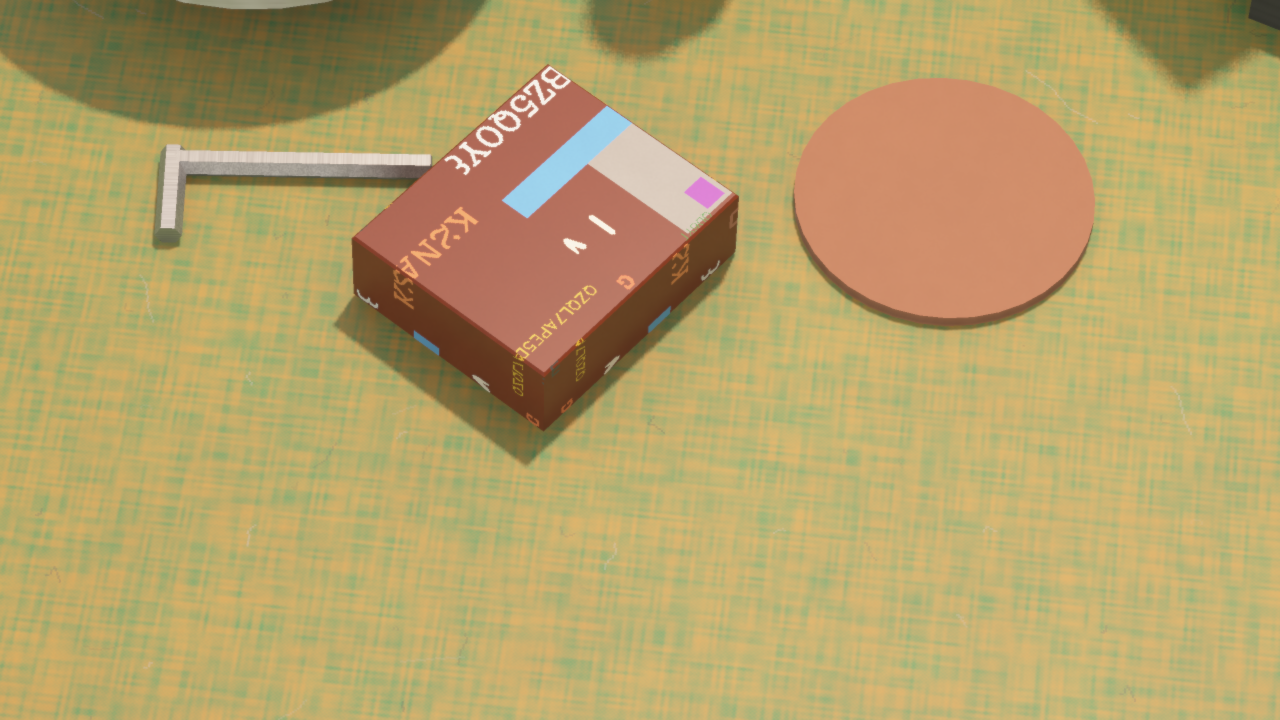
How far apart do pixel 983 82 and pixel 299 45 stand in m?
0.209

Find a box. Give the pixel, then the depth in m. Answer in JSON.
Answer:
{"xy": [545, 246], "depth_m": 1.493}

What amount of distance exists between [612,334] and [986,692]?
0.153m

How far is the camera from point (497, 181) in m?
1.507

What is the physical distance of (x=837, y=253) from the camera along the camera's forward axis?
152.6 cm

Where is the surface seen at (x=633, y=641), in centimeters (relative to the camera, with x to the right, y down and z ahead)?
(-0.2, 7.9, 145.0)

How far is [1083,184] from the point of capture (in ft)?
5.061

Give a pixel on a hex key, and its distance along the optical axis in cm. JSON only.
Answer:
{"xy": [266, 166], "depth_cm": 153.7}

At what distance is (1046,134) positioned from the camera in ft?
5.096

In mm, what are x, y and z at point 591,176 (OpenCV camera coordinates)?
(-14, -54, 1509)

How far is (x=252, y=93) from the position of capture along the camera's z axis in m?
1.560

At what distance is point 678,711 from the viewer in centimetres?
143.7

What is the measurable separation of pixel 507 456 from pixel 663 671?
0.279 feet

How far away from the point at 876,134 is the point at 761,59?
0.153ft

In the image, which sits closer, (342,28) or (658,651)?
(658,651)

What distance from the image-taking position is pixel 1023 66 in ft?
5.162

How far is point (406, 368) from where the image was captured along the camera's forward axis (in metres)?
1.503

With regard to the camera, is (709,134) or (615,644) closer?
(615,644)
